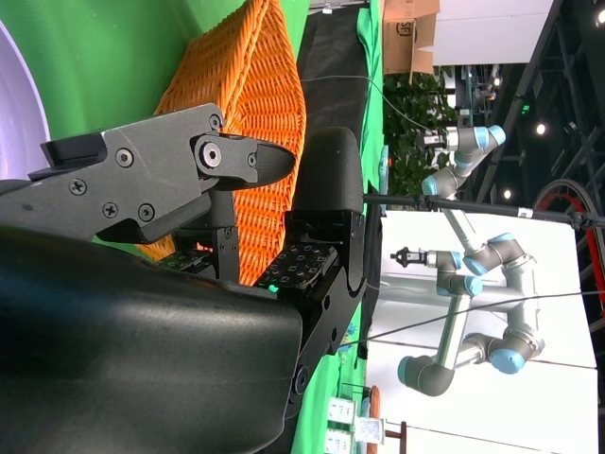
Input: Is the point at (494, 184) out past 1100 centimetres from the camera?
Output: no
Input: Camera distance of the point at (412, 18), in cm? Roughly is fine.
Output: 225 centimetres
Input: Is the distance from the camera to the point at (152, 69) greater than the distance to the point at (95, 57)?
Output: yes
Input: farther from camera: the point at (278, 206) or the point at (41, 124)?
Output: the point at (278, 206)
